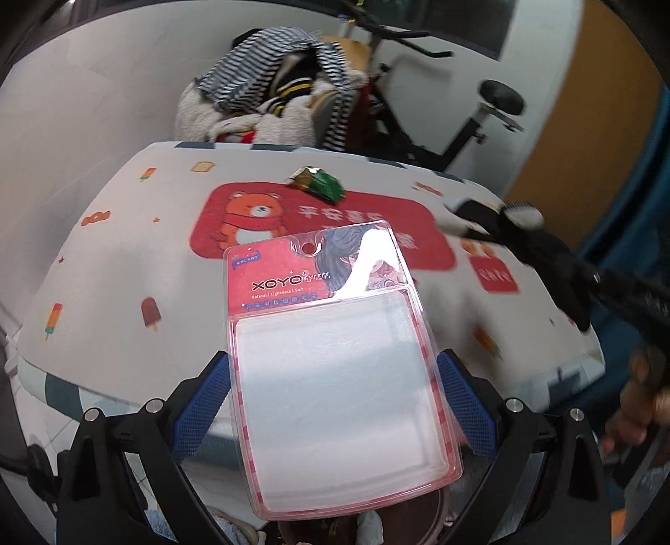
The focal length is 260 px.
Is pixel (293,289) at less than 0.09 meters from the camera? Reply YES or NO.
NO
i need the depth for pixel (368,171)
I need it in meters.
0.507
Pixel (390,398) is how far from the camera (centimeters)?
11.5
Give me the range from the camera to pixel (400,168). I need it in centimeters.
55.4
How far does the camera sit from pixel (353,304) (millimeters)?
137
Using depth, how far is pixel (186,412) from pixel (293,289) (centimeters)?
8.7
